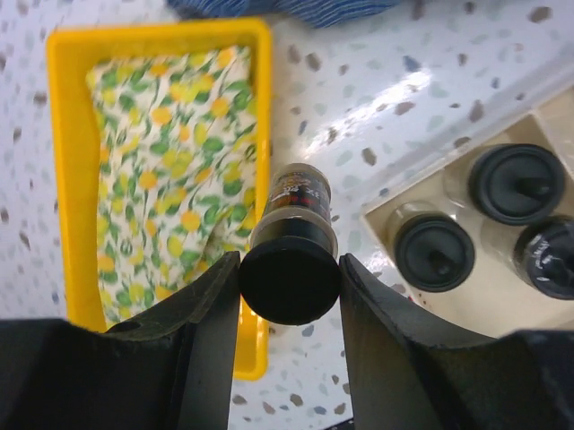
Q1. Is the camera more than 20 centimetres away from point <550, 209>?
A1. yes

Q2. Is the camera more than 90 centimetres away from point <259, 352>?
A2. no

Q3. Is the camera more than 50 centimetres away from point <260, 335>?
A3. no

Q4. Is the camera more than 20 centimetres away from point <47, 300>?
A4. yes

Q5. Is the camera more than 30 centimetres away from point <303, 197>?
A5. no

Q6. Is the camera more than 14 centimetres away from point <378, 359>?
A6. no

